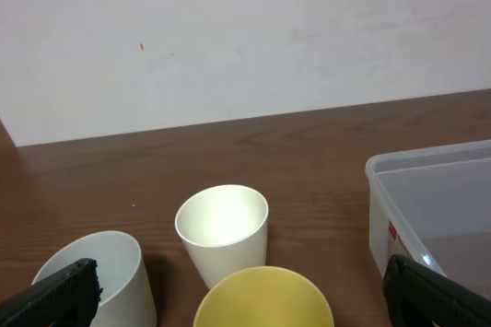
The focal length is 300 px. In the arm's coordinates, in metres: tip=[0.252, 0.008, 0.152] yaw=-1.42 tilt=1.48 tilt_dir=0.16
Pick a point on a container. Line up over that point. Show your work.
Container: at (449, 190)
Going straight down, the gripper lands: below the image
Error right in the image: about 0.184 m
Error up in the image: about 0.156 m
Image right, in the arm's axes = (cos(yaw), sin(yaw)) = (cos(-1.42), sin(-1.42)) = (0.150, -0.989)
Image up, in the arm's axes = (-sin(yaw), cos(yaw)) = (0.989, 0.150)
Move = error right * image right + error up * image up = 0.184 * (0.150, -0.989) + 0.156 * (0.989, 0.150) = (0.182, -0.159) m
Goal = tip + move = (0.252, 0.008) + (0.182, -0.159) = (0.434, -0.151) m
Length of the move = sqrt(0.182^2 + (-0.159)^2) = 0.242 m
Lined up already (within 0.02 m)? 0.242 >= 0.02, so no
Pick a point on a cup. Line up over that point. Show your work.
Cup: at (221, 217)
Going straight down, the gripper lands: below the image
Error right in the image: about -0.027 m
Error up in the image: about 0.161 m
Image right, in the arm's axes = (cos(yaw), sin(yaw)) = (cos(-1.42), sin(-1.42)) = (0.150, -0.989)
Image up, in the arm's axes = (-sin(yaw), cos(yaw)) = (0.989, 0.150)
Move = error right * image right + error up * image up = -0.027 * (0.150, -0.989) + 0.161 * (0.989, 0.150) = (0.155, 0.051) m
Goal = tip + move = (0.252, 0.008) + (0.155, 0.051) = (0.407, 0.059) m
Length of the move = sqrt(0.155^2 + 0.051^2) = 0.163 m
Lined up already (within 0.02 m)? 0.163 >= 0.02, so no
